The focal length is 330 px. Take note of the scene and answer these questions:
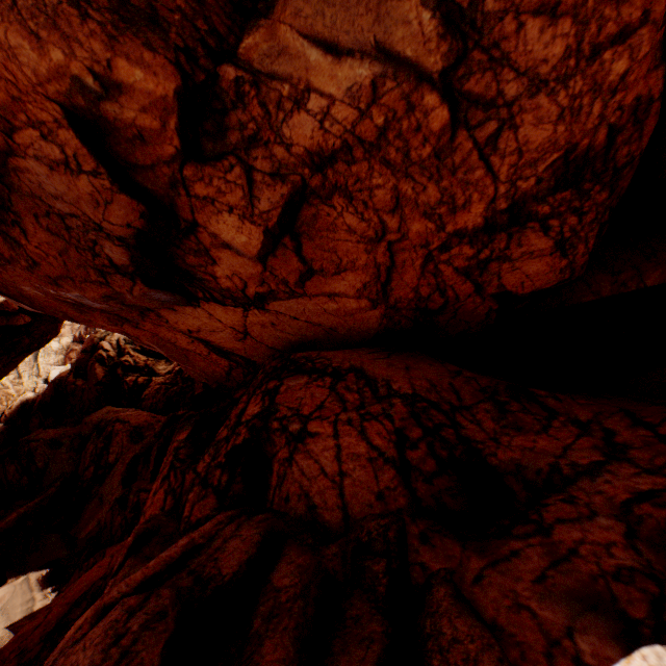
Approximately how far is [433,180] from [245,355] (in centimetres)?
814

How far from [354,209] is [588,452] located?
17.2 feet

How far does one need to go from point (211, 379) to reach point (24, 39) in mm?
13305

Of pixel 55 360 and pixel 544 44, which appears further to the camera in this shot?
pixel 55 360

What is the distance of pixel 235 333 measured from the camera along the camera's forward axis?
10172 mm

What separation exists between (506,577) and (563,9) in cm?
668

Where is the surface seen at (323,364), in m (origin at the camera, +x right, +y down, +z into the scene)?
(-0.21, 0.68, 7.12)

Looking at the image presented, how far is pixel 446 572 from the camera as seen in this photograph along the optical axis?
13.1 feet

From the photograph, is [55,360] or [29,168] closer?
[29,168]

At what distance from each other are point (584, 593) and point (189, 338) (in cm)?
1129

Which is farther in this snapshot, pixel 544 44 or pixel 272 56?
pixel 272 56

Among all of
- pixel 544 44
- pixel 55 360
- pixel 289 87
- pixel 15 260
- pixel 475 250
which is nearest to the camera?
pixel 544 44

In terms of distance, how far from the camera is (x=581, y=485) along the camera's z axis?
4242 mm

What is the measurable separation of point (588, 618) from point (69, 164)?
9851 mm

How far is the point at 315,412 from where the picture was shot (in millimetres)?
6145

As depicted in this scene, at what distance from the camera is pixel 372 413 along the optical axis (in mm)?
5691

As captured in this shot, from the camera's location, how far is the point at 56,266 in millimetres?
8922

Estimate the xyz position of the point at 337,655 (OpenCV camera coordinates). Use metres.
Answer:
(0.05, 3.32, 3.44)

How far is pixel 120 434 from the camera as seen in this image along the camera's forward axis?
86.3ft

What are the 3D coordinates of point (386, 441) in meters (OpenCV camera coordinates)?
(0.85, 1.72, 5.26)

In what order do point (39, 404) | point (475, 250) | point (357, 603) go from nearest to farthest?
1. point (357, 603)
2. point (475, 250)
3. point (39, 404)

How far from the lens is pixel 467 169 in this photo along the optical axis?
5.39 m

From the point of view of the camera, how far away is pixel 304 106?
17.2ft
